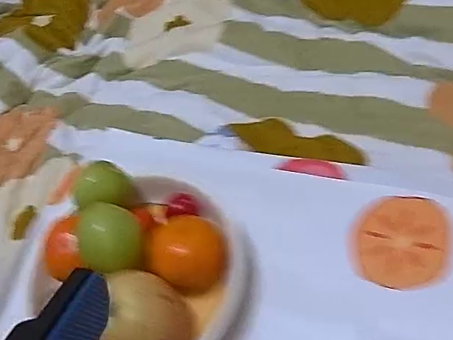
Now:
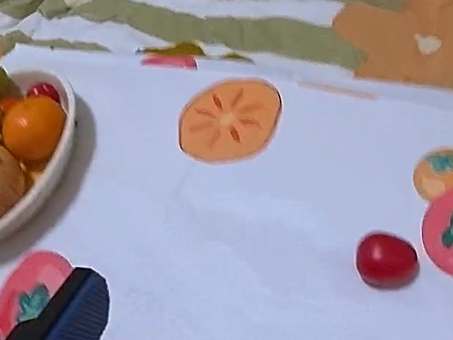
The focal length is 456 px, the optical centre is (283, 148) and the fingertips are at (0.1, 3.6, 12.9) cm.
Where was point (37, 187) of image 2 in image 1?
[213, 325]
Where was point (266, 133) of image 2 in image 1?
[445, 256]
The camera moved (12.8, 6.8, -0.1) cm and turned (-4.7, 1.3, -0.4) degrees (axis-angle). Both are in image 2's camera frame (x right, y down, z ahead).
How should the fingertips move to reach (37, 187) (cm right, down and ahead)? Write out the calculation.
In image 1: (213, 325)
Lens distortion: too large to triangulate
Estimated depth ≈ 30.0 cm
Right of the camera ≈ -18.1 cm
Down from the camera ≈ 2.8 cm
From the fingertips = (right, down, depth) − fingertips = (-18.1, 2.8, 30.0) − (0.1, 3.6, 12.9) = (-18.2, -0.8, 17.1) cm
Between the fingers? no
